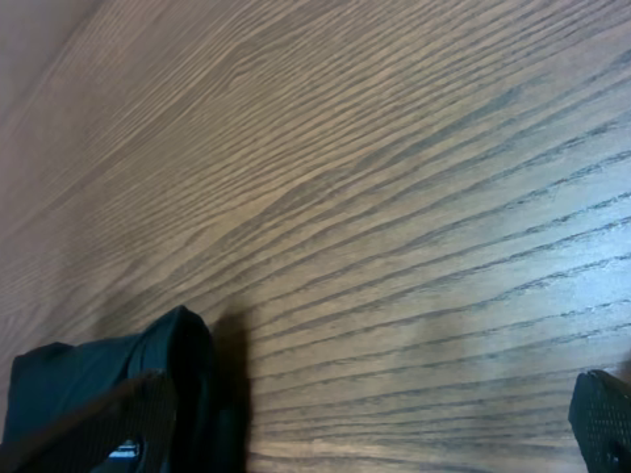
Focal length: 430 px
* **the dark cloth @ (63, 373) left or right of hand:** Left
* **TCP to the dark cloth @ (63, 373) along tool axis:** 4.4 inches
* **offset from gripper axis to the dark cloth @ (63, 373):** Left by 6.9 inches, down by 3.9 inches
